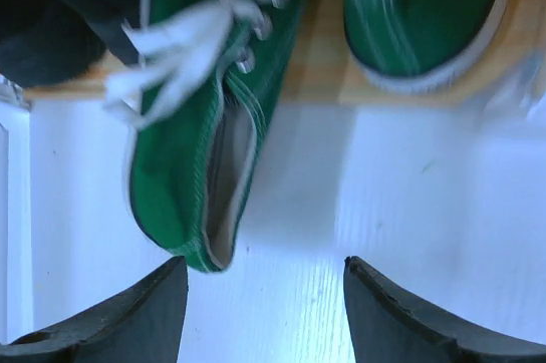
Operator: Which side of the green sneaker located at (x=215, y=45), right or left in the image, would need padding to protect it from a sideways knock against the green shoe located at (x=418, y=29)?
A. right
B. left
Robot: A. right
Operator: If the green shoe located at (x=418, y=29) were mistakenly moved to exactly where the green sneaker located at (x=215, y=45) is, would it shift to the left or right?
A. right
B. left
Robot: B. left
